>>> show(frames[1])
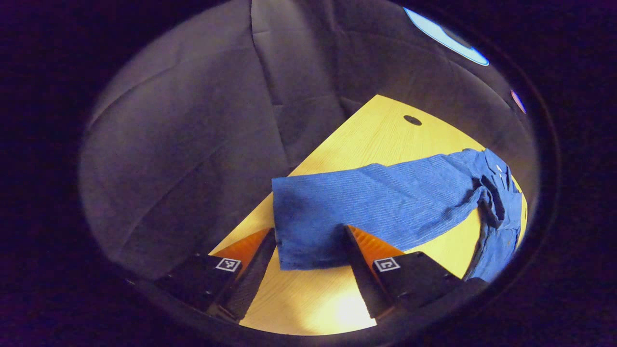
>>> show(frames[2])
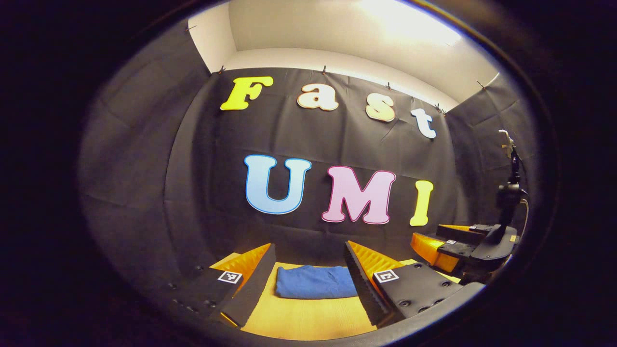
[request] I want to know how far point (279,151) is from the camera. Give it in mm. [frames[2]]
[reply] 731 millimetres
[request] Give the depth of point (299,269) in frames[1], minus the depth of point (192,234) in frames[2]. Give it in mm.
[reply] -499 millimetres
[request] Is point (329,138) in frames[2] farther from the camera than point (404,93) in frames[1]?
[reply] yes
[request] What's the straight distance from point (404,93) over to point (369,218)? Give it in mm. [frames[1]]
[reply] 441 millimetres
